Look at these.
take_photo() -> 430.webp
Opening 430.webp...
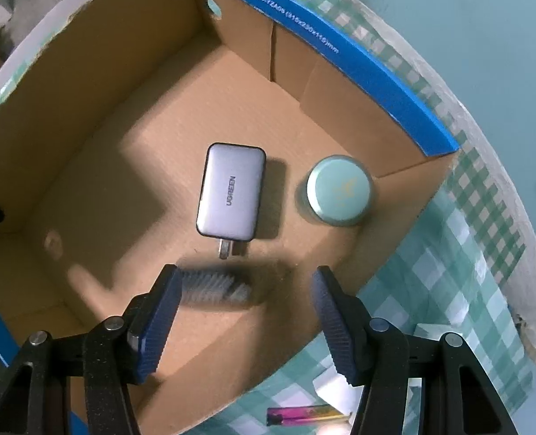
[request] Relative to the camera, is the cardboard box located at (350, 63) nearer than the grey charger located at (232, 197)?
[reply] Yes.
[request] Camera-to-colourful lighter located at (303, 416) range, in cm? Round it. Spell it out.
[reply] Twenty-one centimetres.
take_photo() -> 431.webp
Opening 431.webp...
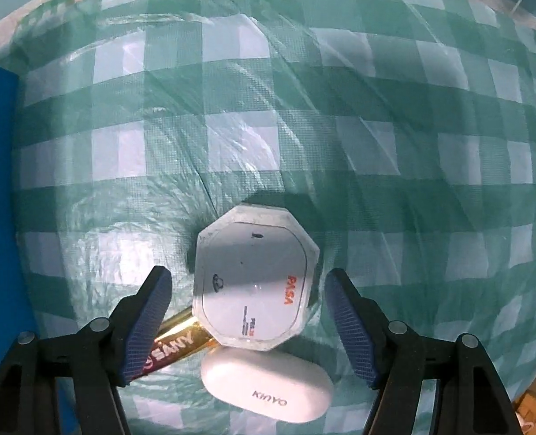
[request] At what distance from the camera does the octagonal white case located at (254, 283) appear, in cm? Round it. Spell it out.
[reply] Twelve centimetres.
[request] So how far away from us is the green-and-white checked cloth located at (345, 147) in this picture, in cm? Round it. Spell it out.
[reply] Thirteen centimetres.
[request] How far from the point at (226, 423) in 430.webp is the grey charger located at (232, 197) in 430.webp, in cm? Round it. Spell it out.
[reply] Twenty-three centimetres.
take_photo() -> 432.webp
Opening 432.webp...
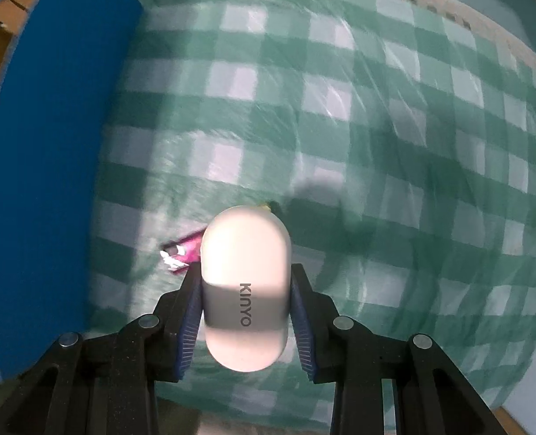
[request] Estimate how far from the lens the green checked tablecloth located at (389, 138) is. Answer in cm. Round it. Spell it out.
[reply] Nineteen centimetres.
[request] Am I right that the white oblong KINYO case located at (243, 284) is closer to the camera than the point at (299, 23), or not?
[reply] Yes.
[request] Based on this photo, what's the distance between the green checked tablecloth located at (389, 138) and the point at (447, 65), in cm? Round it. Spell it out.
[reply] Eleven centimetres.
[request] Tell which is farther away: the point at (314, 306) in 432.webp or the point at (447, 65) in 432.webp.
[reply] The point at (447, 65) in 432.webp.
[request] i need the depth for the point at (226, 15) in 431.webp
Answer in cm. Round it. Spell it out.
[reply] Twelve centimetres.
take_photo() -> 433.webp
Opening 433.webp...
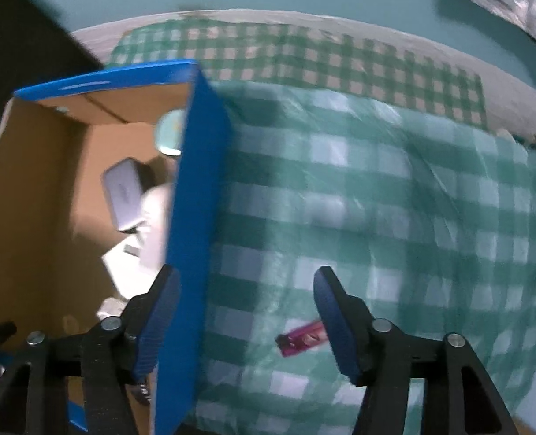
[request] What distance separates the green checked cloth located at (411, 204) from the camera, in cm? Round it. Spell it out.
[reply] Twenty-five centimetres.
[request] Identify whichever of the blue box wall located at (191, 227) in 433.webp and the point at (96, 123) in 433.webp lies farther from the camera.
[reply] The point at (96, 123) in 433.webp.
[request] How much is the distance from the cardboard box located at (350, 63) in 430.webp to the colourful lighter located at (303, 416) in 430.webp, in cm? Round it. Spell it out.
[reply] Twenty-eight centimetres.
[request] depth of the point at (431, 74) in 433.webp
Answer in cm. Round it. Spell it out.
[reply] Fifty-eight centimetres.
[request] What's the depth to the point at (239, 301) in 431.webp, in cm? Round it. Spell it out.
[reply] Twelve centimetres.
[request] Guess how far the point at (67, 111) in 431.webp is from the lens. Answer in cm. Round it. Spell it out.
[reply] Thirteen centimetres.
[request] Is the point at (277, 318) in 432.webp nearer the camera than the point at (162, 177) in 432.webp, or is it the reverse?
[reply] The point at (277, 318) in 432.webp.
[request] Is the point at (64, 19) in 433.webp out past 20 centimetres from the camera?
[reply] Yes.
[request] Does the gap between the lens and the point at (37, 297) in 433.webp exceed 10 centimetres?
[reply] Yes.
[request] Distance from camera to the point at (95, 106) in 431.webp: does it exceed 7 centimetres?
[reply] Yes.
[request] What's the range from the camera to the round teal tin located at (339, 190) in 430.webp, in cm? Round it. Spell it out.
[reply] Sixteen centimetres.
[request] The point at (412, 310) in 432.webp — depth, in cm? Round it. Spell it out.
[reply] Twenty centimetres.
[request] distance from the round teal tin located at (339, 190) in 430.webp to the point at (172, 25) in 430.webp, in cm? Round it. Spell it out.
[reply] Twenty centimetres.
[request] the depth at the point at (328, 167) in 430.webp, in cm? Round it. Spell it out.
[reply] Sixteen centimetres.
